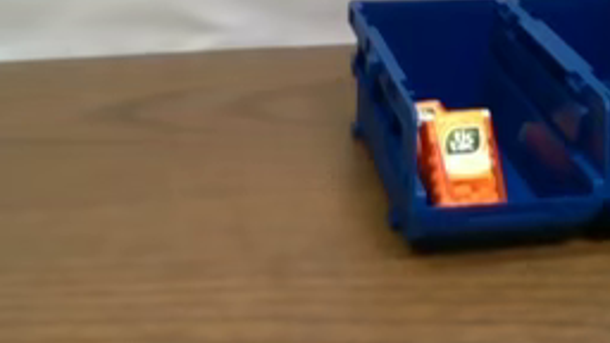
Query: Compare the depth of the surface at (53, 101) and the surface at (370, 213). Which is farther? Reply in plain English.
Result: The more distant is the surface at (53, 101).
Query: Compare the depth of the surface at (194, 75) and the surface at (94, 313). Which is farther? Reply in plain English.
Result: The more distant is the surface at (194, 75).
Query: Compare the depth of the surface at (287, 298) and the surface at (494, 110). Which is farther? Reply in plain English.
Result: The more distant is the surface at (494, 110).
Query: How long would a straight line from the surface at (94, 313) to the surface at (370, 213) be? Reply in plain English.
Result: ~15.9 cm
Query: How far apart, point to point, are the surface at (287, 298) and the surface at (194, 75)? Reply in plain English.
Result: Around 25.9 cm.
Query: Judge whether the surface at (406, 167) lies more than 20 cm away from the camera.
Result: Yes
